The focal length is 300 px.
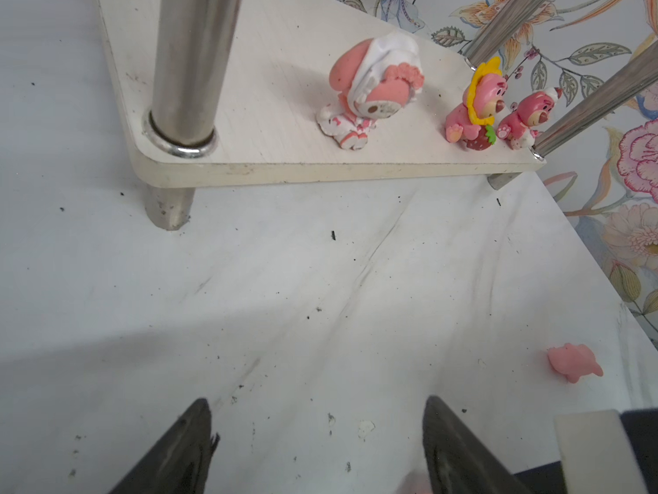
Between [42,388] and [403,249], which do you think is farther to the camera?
[403,249]

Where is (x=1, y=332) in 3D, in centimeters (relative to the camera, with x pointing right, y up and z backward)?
(-13.8, -3.4, -12.0)

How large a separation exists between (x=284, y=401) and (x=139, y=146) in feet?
0.457

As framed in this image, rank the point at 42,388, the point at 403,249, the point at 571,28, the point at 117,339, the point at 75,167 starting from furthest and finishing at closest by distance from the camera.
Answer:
the point at 571,28
the point at 403,249
the point at 75,167
the point at 117,339
the point at 42,388

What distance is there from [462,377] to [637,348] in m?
0.416

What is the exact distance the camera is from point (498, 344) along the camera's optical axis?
291 mm

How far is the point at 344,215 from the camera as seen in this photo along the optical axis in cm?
26.2

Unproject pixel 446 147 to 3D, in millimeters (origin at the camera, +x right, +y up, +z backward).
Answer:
(106, 84, -273)

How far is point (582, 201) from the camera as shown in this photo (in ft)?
2.021

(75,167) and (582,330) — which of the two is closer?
(75,167)

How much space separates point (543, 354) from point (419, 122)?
263 mm

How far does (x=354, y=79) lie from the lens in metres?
0.151

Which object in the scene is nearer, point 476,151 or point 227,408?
point 227,408

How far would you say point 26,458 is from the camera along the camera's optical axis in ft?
0.356

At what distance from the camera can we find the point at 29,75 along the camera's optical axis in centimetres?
17.3

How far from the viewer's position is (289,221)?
0.743 ft

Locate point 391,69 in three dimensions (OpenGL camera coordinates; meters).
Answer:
(0.031, 0.082, -0.148)

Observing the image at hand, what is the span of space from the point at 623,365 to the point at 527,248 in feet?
0.616

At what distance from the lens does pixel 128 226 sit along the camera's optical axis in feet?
0.540

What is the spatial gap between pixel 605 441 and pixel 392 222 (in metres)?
0.211

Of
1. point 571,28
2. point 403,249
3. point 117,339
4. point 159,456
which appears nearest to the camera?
point 159,456

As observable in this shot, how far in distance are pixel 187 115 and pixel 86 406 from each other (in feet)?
0.402

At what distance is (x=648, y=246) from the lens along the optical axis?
549 millimetres
